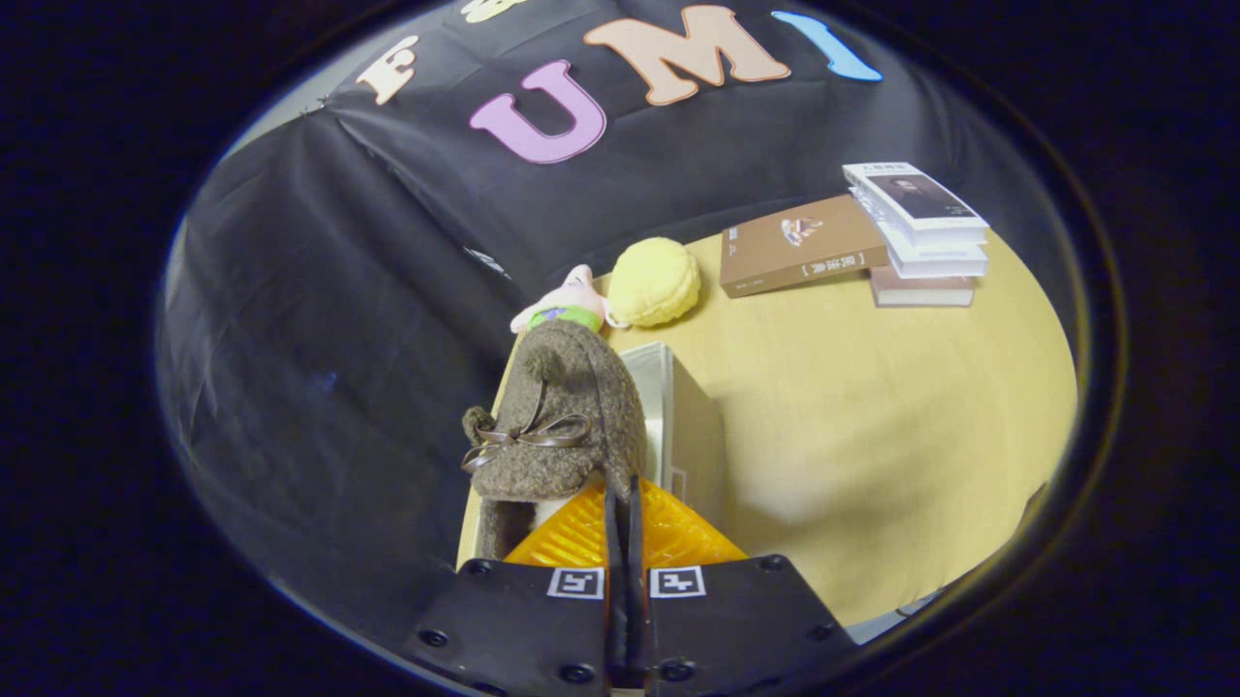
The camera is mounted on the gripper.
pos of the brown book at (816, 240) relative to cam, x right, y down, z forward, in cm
[29.1, -21.3, 39.4]
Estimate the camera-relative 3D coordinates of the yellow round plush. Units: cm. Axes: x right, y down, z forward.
[4.5, -14.0, 47.8]
